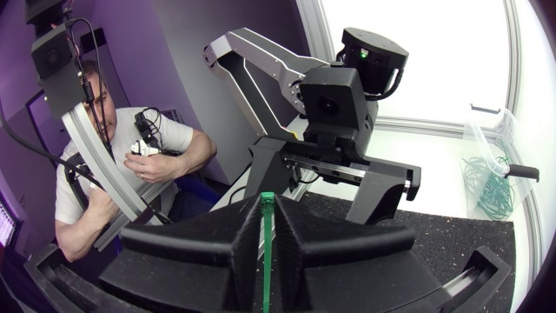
What's the distance to the spot at <260, 6> from the camera position?
Answer: Approx. 1656 mm
how far away is the spot at <195, 98> from the camera in this shot
Answer: Approx. 1323 mm
What's the distance to the spot at <364, 162> from the camera position?
Answer: Approx. 147 mm
The spot at <334, 9> — depth?
Answer: Approx. 507 mm
Please report the distance between the lens and the spot at <179, 146>.
Answer: Approx. 683 mm
distance camera the spot at <142, 21>
Answer: Approx. 1040 mm
